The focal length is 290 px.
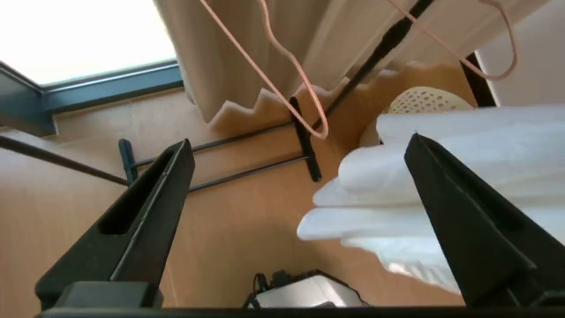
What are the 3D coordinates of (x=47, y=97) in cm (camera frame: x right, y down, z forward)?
(-95.0, -25.8, 116.7)

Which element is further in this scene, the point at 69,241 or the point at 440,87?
the point at 440,87

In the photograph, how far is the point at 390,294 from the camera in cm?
125.2

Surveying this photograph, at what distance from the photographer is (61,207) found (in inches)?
45.64

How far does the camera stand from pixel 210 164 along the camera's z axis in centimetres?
126.3

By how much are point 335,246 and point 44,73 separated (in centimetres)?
136.7

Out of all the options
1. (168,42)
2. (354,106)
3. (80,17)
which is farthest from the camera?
(354,106)

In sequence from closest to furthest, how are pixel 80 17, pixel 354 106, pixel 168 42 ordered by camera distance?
1. pixel 80 17
2. pixel 168 42
3. pixel 354 106

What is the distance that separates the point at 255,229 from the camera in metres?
1.237

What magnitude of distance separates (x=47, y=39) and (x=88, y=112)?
1.186 feet

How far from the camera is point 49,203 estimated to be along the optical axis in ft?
3.794

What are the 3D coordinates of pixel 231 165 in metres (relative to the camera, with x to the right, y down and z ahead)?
(-0.210, 0.023, 1.273)

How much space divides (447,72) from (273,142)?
3.322 ft

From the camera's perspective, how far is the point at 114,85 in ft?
3.965

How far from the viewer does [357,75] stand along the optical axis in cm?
68.7

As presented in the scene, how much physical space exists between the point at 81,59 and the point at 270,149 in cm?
81.8

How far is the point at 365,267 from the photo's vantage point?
126.6 centimetres

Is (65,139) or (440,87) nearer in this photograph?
(65,139)

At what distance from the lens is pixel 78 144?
1210mm

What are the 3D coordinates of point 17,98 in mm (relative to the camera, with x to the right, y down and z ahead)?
(-946, -224, 1029)

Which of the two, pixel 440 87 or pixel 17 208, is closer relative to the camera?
pixel 17 208

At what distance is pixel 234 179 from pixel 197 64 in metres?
0.562

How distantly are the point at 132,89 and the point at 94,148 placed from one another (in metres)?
0.299
